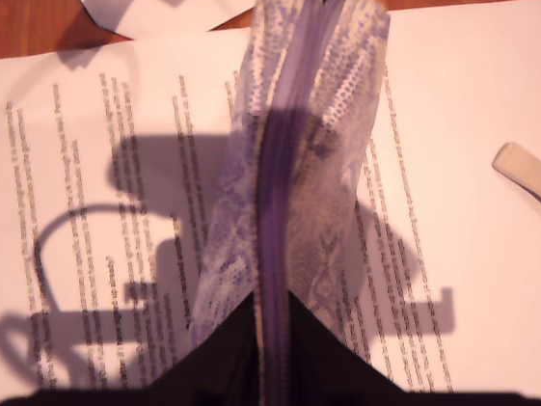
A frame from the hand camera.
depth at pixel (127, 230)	19.3 centimeters
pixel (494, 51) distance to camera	21.6 centimeters
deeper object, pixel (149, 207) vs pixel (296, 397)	Pixel (149, 207)
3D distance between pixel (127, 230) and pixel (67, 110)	6.2 centimeters
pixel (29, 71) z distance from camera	20.0 centimeters
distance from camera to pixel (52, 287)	18.8 centimeters
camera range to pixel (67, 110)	19.8 centimeters
